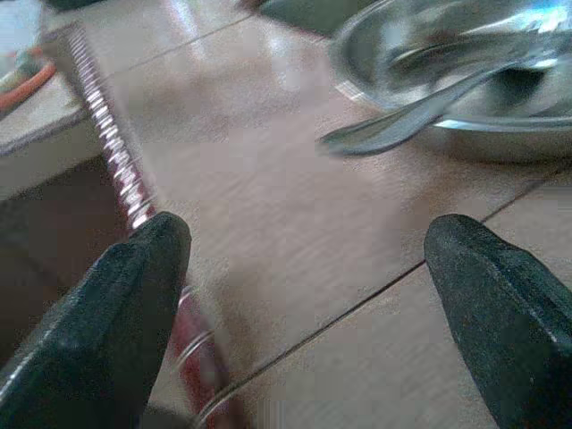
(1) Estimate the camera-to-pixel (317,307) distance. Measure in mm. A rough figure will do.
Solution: 104 millimeters.
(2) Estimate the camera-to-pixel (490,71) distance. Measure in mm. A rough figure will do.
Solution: 144 millimeters.
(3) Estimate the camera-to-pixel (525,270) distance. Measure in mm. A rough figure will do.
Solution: 68 millimeters.
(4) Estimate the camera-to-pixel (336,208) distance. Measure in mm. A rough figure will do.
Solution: 128 millimeters.
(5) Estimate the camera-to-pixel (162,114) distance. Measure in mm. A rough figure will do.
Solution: 220 millimeters.
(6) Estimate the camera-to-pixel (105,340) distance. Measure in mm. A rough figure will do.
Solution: 57 millimeters.
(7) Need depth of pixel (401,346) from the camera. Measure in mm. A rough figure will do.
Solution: 90 millimeters.
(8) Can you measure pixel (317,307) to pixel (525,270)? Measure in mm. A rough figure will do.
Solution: 54 millimeters.
